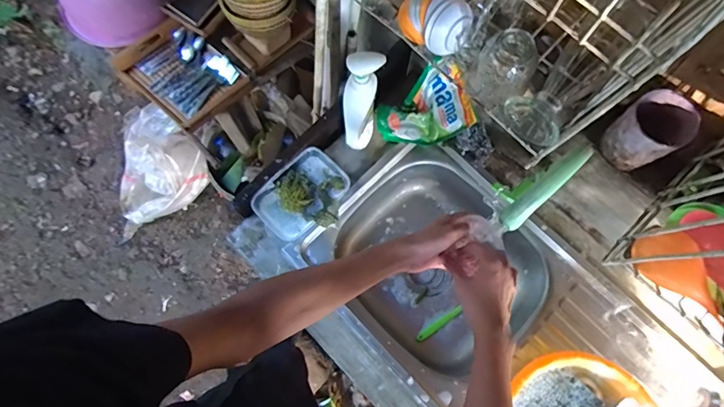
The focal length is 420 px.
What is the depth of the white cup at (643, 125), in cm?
60.1
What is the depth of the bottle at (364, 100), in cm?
74.6
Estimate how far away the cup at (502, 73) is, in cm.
53.1
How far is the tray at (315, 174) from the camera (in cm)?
81.3
